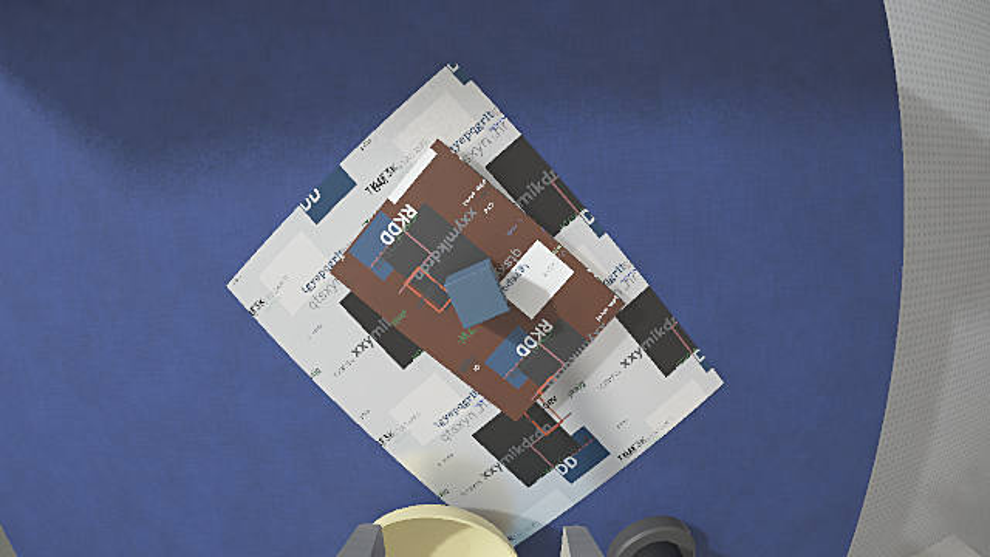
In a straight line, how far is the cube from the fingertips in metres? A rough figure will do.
~0.25m
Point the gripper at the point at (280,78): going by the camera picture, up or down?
up
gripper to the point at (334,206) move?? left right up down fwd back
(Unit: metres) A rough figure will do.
left by 0.12m, up by 0.04m, forward by 0.30m
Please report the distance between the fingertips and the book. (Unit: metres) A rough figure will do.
~0.29m
